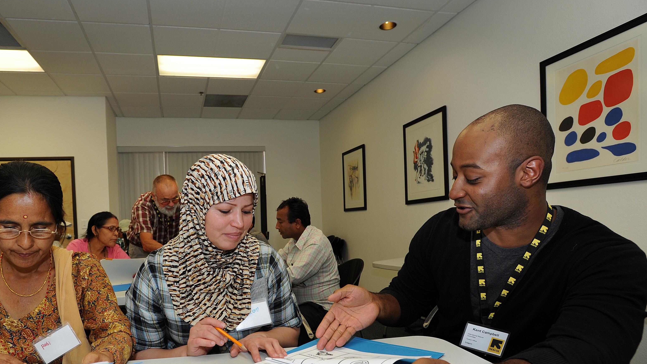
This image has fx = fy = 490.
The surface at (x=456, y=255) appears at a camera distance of one hundred eight centimetres.
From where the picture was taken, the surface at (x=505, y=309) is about ninety-seven centimetres away.
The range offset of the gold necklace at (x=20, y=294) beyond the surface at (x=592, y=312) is twenty-eight centimetres.
